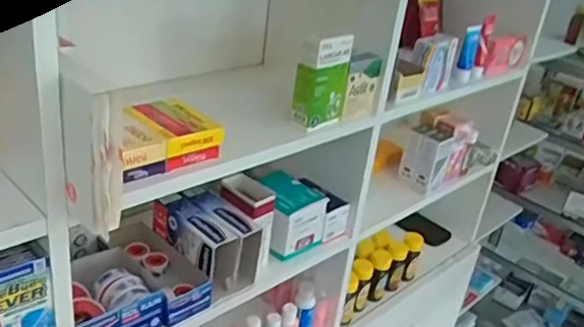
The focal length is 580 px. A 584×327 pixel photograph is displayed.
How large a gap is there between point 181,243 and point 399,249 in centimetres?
51.6

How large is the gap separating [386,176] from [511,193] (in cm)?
84.1

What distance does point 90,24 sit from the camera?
78.0 centimetres

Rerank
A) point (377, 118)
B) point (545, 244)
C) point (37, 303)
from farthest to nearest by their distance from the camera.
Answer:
point (545, 244) → point (377, 118) → point (37, 303)

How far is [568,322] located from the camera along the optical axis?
6.625 ft

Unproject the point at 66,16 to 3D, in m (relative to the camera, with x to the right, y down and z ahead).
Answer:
(-0.293, -0.191, 0.758)

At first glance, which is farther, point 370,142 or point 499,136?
point 499,136

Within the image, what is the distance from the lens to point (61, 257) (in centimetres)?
55.8

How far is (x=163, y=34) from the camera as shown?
86.6 cm

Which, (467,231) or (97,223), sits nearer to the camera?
(97,223)

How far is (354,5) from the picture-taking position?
2.695 feet

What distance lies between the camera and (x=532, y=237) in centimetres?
207.2

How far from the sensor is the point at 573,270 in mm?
2107

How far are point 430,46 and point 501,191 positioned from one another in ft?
3.429

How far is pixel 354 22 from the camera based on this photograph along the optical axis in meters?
0.833

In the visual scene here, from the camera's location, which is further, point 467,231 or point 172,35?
point 467,231

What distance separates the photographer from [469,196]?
4.367 feet

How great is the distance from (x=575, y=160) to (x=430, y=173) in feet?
3.546

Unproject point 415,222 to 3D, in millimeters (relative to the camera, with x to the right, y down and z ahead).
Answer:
(302, 145, 1424)

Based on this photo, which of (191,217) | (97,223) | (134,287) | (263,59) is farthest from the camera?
(263,59)

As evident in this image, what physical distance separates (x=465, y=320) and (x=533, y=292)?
331 millimetres

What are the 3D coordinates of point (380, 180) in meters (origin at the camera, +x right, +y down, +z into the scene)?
(0.183, 0.035, 1.210)

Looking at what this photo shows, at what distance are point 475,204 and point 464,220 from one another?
4.6 centimetres
